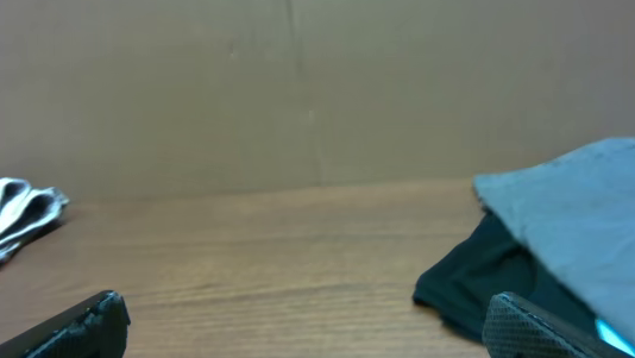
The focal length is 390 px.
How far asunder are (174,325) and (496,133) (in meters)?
0.502

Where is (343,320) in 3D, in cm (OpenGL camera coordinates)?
(2.4, -13.4, -36.8)

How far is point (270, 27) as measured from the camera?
0.550 m

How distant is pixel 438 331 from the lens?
1.117 feet

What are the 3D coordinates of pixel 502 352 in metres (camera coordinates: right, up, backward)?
(0.042, -0.040, -0.090)

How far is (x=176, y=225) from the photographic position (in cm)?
59.9

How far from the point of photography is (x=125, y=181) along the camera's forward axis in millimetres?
708

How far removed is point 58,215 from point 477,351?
0.723 metres

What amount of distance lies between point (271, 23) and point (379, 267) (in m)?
0.366

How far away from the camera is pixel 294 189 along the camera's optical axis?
659 millimetres

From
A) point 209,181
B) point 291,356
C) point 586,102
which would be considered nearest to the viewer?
point 291,356

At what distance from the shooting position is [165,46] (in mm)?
581

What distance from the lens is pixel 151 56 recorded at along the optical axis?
59.0cm

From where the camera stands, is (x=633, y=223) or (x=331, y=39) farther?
(x=331, y=39)

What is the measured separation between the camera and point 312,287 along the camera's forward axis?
418mm

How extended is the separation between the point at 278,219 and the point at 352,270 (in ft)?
0.558

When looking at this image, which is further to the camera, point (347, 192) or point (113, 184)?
point (113, 184)

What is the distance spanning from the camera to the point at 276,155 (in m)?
0.643

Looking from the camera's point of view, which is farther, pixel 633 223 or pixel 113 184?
pixel 113 184

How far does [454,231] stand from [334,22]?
324 mm

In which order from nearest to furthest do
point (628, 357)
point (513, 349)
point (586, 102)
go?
point (628, 357)
point (513, 349)
point (586, 102)

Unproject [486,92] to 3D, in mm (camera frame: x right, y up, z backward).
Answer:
(241, 124, -554)

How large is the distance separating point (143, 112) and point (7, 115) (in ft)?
0.894
